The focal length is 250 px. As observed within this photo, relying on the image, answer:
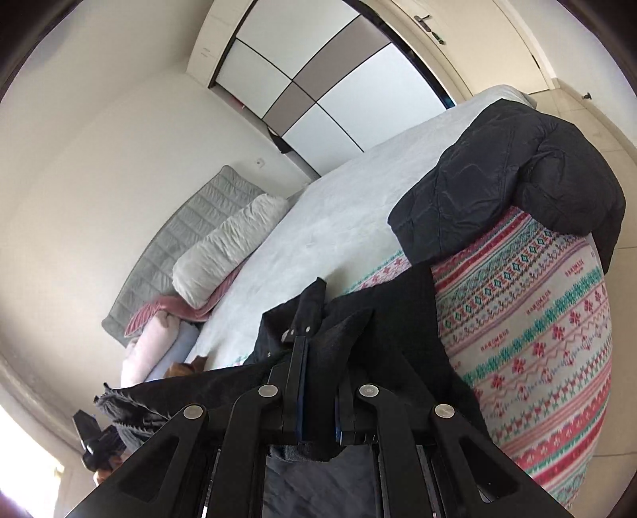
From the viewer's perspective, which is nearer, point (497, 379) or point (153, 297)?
point (497, 379)

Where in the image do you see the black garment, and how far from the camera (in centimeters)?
[398, 318], 31.2 centimeters

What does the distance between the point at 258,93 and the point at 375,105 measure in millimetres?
1212

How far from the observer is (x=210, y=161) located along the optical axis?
6.480 feet

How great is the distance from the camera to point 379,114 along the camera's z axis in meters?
1.612

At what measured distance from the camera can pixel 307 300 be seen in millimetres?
534

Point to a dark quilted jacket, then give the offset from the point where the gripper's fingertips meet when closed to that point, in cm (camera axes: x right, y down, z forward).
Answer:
(517, 179), offset (27.3, -17.3, 11.0)

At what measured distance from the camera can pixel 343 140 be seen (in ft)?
6.557

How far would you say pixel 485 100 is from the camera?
57.7cm

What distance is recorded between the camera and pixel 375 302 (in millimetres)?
374

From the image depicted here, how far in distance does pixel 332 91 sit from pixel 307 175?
1.035 metres

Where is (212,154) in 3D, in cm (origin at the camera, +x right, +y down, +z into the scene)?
(-106.8, -119.0, 198.9)

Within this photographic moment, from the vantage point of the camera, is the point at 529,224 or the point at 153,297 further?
the point at 153,297

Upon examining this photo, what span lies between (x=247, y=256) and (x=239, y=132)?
1.634 m

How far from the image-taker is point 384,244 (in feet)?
1.767

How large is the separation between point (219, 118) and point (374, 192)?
2302 millimetres

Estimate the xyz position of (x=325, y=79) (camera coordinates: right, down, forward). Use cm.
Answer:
(2.5, -161.7, 153.4)

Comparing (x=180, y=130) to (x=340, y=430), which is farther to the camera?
(x=180, y=130)

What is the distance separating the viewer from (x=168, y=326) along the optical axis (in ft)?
3.668
